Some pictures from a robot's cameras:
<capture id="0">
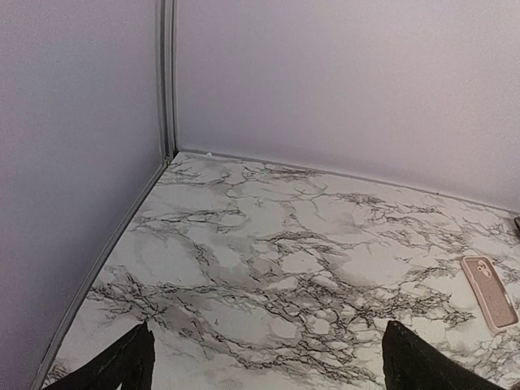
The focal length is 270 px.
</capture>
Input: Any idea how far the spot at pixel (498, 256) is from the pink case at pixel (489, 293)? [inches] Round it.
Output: My estimate is 5 inches.
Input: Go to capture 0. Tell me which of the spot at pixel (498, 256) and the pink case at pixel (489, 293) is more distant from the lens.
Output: The spot at pixel (498, 256) is further away.
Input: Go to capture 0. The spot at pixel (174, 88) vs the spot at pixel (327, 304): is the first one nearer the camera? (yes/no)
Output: no
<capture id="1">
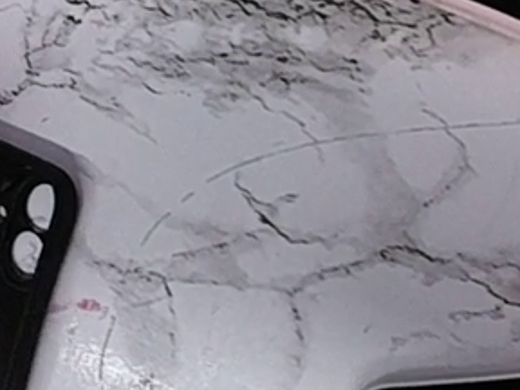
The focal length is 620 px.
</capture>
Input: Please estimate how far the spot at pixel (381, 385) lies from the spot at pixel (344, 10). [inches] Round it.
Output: Somewhere around 4 inches.
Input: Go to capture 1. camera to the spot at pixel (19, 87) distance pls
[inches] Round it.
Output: 9 inches.
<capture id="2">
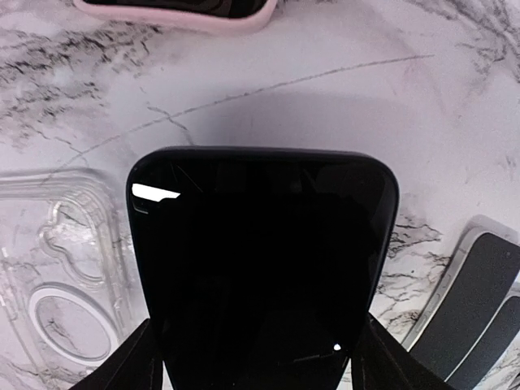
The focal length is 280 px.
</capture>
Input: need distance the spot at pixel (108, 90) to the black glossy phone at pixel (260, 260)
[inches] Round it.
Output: Looks like 3 inches.
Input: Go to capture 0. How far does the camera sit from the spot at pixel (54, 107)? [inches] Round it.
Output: Its depth is about 10 inches.
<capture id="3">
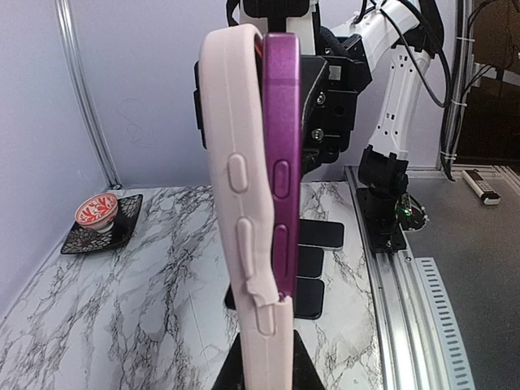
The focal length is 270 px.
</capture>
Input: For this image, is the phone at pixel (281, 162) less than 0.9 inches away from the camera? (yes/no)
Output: no
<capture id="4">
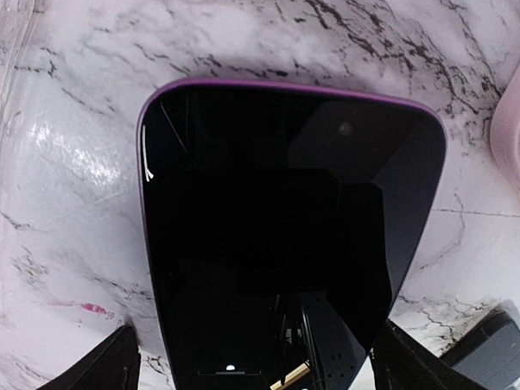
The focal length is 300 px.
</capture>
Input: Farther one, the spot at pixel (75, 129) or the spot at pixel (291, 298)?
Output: My answer is the spot at pixel (291, 298).
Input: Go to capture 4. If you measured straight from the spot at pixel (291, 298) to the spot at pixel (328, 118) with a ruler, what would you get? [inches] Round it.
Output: Somewhere around 2 inches.
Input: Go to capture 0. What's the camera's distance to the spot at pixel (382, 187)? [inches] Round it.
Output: About 21 inches from the camera.
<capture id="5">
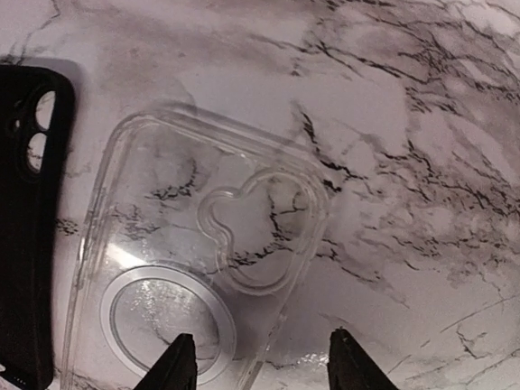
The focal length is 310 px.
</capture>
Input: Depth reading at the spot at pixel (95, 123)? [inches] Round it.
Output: Roughly 4 inches from the viewpoint.
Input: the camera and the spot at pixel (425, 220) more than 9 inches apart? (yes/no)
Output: no
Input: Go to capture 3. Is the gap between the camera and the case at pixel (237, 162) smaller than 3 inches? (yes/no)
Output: yes
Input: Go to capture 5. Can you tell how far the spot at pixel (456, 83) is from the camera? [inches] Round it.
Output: Close to 4 inches.
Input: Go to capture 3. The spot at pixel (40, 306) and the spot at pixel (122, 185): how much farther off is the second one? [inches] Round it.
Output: Something like 17 inches.
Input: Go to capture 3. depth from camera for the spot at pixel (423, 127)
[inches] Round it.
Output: 24 inches or so.
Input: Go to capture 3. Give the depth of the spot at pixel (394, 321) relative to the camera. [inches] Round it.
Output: I'd say 13 inches.
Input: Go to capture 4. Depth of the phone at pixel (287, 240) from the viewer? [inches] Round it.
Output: 3 inches from the camera.
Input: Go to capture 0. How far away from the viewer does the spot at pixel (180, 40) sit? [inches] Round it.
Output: It's about 18 inches away.
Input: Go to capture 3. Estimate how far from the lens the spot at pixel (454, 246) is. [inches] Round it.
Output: Approximately 17 inches.
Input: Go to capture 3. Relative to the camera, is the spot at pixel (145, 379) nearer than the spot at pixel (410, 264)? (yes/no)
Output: yes
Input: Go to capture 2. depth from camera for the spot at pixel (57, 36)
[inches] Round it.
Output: It's about 3 inches away.
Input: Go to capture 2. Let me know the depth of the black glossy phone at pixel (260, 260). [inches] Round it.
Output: About 3 inches from the camera.
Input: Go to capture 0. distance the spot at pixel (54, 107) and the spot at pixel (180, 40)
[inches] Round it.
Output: ~12 inches
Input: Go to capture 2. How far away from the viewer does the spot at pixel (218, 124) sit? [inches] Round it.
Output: I'd estimate 4 inches.
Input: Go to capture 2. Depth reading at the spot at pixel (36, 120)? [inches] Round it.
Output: About 3 inches.
